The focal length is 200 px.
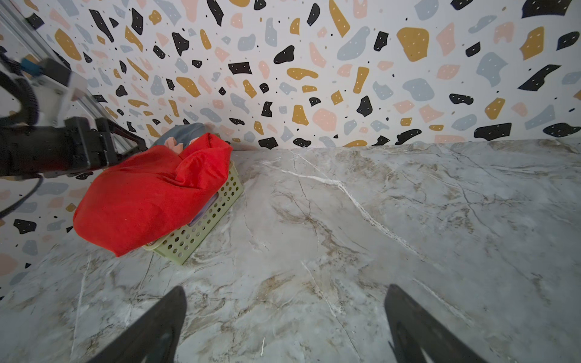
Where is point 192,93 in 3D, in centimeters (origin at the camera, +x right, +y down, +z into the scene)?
(-24.4, -20.9, 53.0)

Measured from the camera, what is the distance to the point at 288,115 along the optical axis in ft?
1.653

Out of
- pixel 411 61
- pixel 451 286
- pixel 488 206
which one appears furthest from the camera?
pixel 411 61

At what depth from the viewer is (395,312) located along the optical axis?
0.086 meters

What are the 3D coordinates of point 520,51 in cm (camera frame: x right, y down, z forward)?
(36.8, -18.8, 32.0)

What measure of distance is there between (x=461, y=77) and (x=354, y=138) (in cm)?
21.3

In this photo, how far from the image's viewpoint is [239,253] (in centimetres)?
37.0

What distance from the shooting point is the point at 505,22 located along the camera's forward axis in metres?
0.303

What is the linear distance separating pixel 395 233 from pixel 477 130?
290mm

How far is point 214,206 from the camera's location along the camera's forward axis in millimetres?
412

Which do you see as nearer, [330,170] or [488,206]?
[488,206]

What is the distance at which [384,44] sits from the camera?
1.176 feet

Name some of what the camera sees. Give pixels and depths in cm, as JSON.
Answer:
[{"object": "basket", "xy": [204, 226], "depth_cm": 40.2}, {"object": "t-shirts", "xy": [151, 194], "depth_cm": 30.0}]

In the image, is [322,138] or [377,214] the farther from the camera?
[322,138]

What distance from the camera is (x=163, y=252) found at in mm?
343

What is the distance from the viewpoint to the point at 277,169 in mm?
497

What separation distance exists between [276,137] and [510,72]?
0.461m

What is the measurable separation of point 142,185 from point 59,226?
0.509 metres
